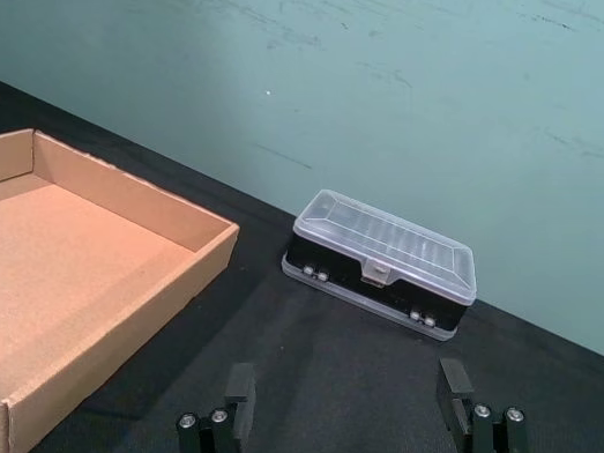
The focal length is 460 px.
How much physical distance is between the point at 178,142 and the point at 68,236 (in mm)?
500

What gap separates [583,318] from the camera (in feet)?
2.186

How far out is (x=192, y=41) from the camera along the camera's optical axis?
730 millimetres

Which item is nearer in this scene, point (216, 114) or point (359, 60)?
point (359, 60)

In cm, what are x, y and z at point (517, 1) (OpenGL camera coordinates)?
(27.0, 28.1, -55.4)

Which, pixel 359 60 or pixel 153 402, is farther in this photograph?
pixel 359 60

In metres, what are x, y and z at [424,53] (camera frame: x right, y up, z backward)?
(0.168, 0.237, -0.614)

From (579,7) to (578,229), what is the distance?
0.289m

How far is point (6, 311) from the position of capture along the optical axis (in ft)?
0.870

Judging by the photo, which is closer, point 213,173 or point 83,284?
point 83,284

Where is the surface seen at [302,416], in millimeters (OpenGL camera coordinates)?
(0, -112, -269)

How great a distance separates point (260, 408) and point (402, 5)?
550 millimetres

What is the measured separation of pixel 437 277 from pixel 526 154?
349 mm

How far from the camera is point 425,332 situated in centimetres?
37.1

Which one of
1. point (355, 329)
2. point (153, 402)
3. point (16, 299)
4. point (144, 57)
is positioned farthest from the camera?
point (144, 57)

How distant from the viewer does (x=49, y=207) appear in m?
0.360

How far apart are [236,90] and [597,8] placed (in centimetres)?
50.6

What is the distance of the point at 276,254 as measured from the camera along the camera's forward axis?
0.404 m

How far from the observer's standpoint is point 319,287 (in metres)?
0.372

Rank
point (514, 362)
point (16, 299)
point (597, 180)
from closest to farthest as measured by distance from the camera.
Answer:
point (16, 299)
point (514, 362)
point (597, 180)

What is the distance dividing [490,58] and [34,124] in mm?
550

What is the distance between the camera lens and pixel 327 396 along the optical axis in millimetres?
287

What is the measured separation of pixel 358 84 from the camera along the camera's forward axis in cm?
66.1
